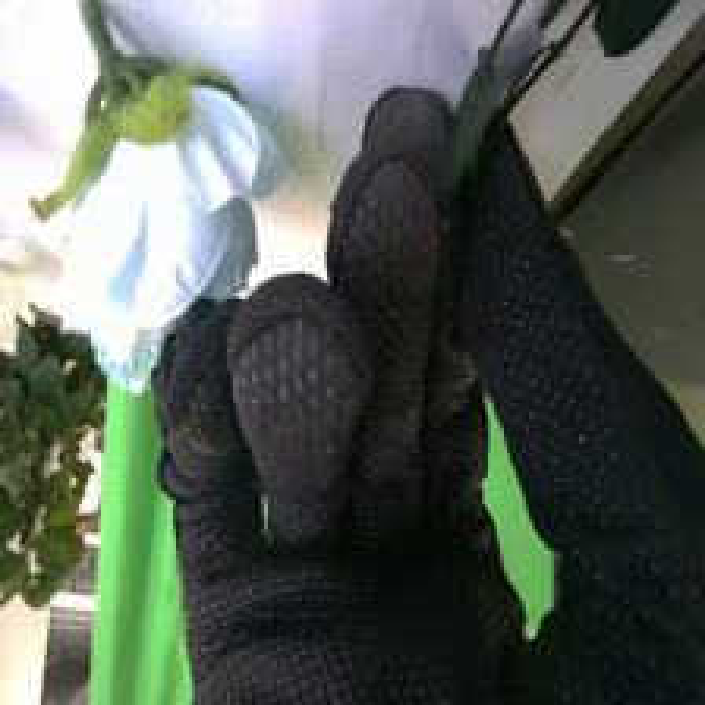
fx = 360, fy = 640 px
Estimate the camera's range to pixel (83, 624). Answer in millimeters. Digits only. 3183
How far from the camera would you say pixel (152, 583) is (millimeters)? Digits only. 1110
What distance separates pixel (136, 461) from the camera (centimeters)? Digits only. 113.0
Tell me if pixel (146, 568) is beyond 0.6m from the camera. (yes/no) yes
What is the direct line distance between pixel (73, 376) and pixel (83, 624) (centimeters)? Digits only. 174.6
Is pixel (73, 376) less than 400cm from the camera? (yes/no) yes
